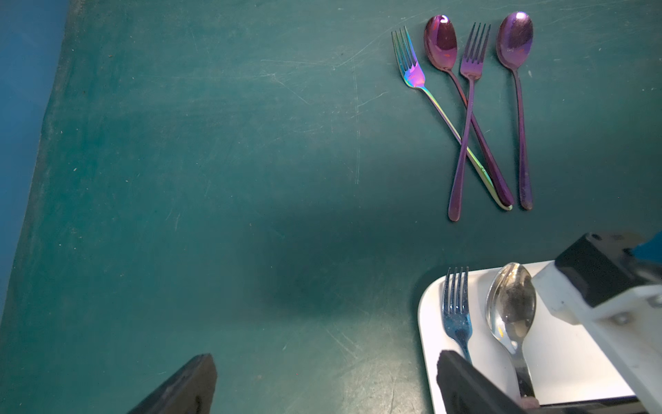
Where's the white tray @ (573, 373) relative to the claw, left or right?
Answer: Right.
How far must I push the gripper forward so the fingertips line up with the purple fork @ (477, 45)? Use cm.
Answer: 25 centimetres.
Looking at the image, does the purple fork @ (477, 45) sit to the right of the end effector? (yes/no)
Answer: Yes.
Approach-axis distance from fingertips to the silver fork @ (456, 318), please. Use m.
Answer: 0.07 metres.
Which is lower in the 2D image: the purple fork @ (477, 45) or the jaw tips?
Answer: The jaw tips.
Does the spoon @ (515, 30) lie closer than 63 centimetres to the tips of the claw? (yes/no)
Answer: Yes.
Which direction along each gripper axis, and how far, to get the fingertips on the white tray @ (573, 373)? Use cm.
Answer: Right 20 centimetres / down 11 centimetres / forward 5 centimetres.
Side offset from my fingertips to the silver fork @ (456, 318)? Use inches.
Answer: Right 4 inches.
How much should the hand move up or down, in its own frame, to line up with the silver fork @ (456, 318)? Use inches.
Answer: Down 3 inches.
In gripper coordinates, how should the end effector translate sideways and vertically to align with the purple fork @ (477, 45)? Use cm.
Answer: Right 17 centimetres / up 13 centimetres.
